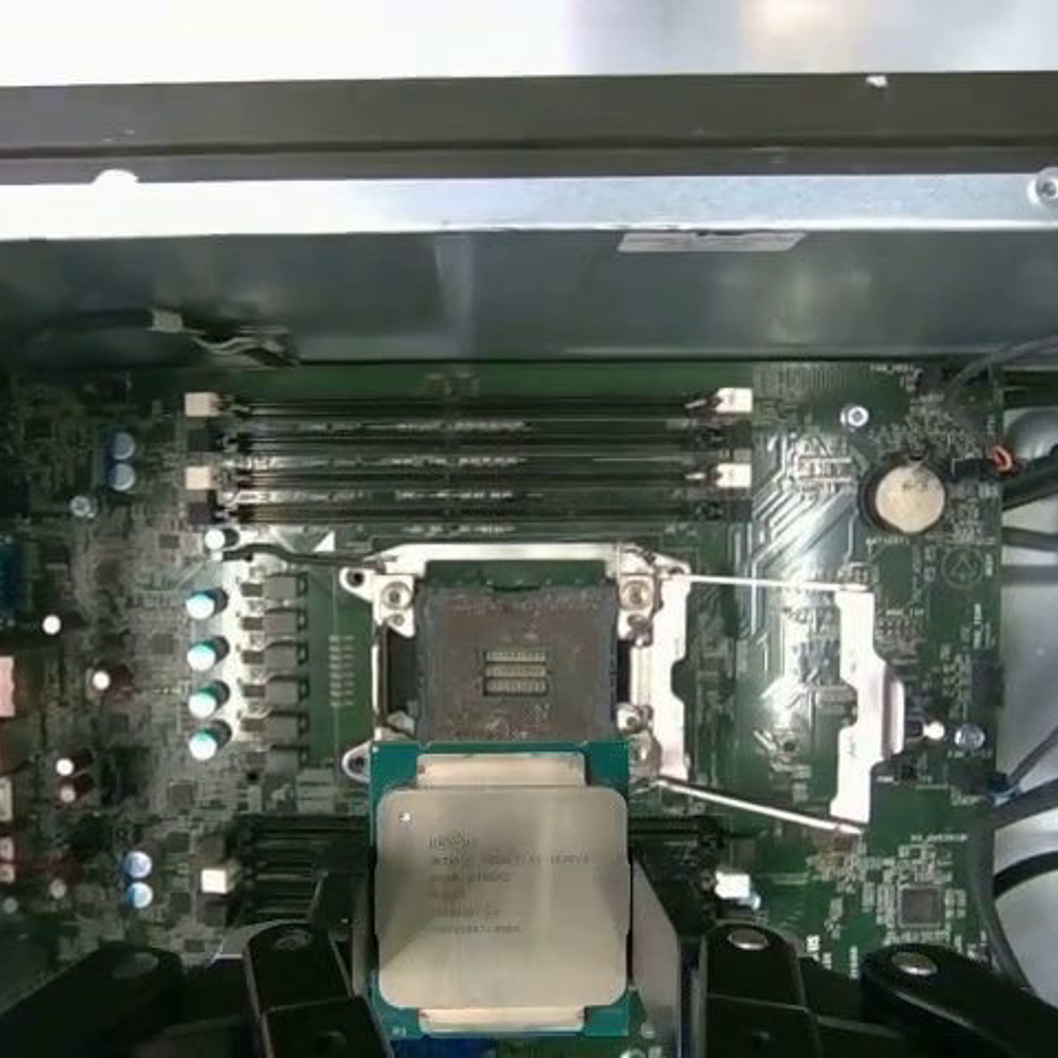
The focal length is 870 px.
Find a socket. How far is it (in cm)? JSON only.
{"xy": [516, 653], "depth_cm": 25.9}
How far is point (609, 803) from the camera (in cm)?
14.6
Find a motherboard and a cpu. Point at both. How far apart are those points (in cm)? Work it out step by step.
Motherboard: pixel (807, 505), depth ≈ 25.8 cm
Cpu: pixel (503, 900), depth ≈ 14.4 cm
Offset across the image ≈ 12.0 cm
Depth offset = 25.8 − 14.4 = 11.4 cm
Distance = √(offset across the image² + depth offset²) = √(12.0² + 11.4²) = 16.6 cm
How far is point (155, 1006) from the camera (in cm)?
9.5
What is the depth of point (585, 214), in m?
0.109
